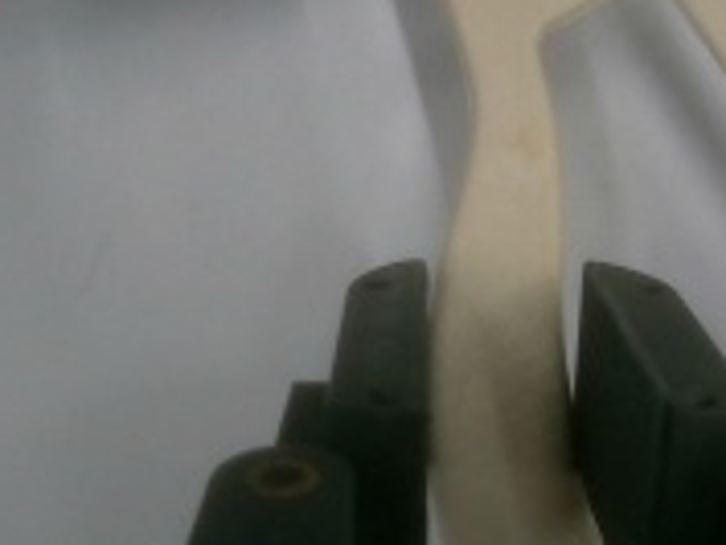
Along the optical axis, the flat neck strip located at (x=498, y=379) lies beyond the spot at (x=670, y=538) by 0.8 inches.
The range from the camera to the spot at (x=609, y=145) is 5.0 inches.
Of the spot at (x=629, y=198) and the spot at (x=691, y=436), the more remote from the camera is the spot at (x=629, y=198).
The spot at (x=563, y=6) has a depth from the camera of 4.3 inches.
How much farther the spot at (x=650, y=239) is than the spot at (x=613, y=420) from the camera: 1.7 inches.
